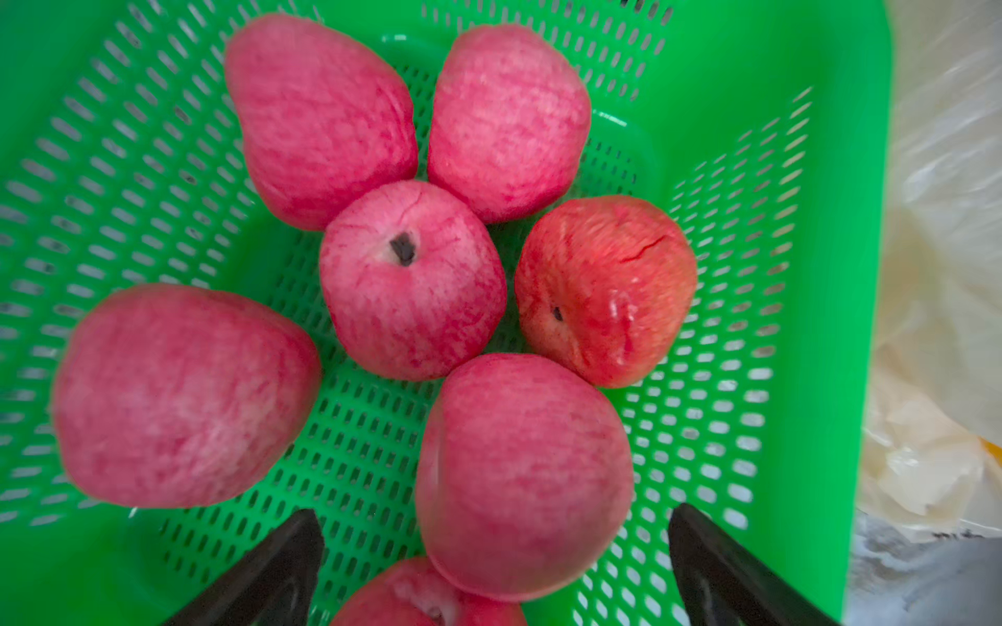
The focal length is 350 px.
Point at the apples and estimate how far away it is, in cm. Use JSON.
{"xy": [413, 282], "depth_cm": 12.3}
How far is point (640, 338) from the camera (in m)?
0.123
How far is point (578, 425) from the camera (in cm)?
11.1
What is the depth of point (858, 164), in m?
0.111
